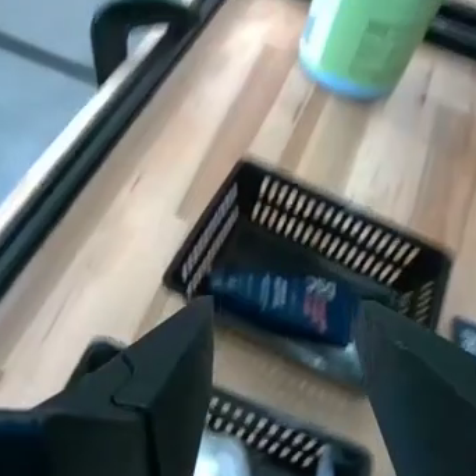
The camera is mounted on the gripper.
<question>Must the end effector translate rightward to align with the dark blue packet located at (302, 306)?</question>
<answer>Yep</answer>
<question>What distance is the green bottle located at (368, 28) from the robot's fingertips (m)? Leave out the unit.</question>
<answer>0.344</answer>
<question>Verify: TCP axis passes within 0.03 meters of the basket located at (274, 226).</question>
<answer>Nope</answer>
